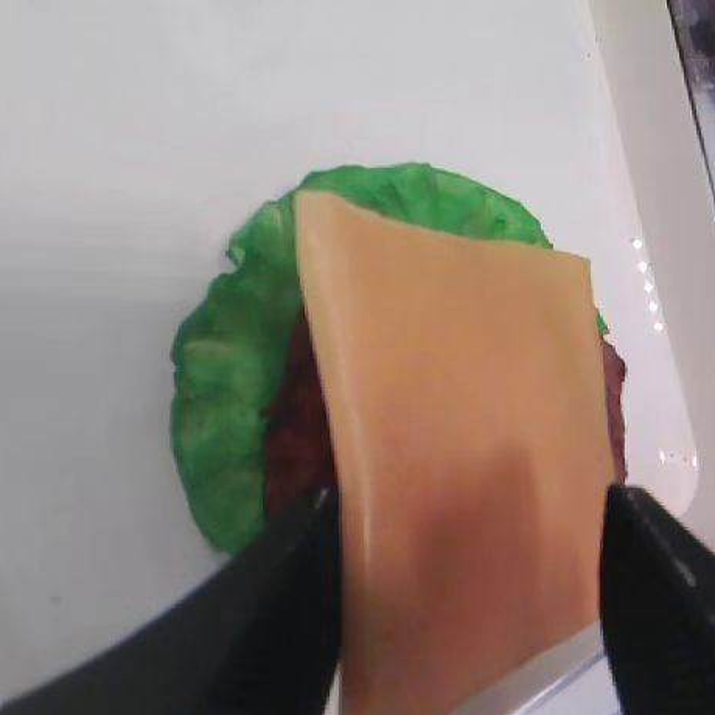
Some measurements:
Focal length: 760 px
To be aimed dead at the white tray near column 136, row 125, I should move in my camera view up.
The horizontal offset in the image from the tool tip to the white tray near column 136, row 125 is 75 mm to the left.
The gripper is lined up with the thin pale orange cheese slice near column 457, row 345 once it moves 3 mm to the left and 20 mm up.
